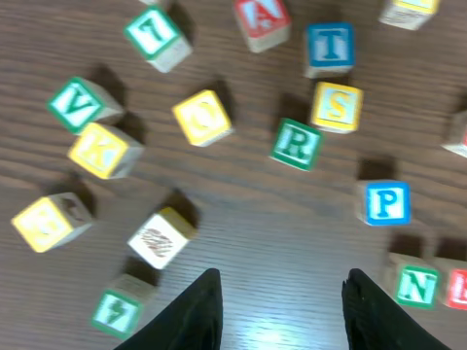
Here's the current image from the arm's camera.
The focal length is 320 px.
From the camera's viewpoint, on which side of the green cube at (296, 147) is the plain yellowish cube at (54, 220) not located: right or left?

right

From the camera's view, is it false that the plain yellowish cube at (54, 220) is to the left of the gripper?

no

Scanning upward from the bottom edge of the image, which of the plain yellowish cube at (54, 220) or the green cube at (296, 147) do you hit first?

the plain yellowish cube

